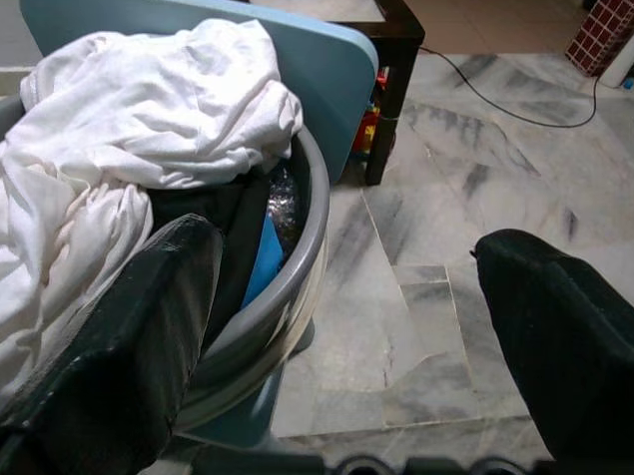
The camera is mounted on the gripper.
In this image, the depth of the surface at column 389, row 182 is roughly 114.6 centimetres.
The distance between the camera and the surface at column 413, row 143 comes out to 124.5 centimetres.
The surface at column 297, row 270 has a depth from the camera of 29.2 centimetres.
In this photo, of the surface at column 235, row 75 and the surface at column 579, row 294, the one closer to the camera is the surface at column 579, row 294.
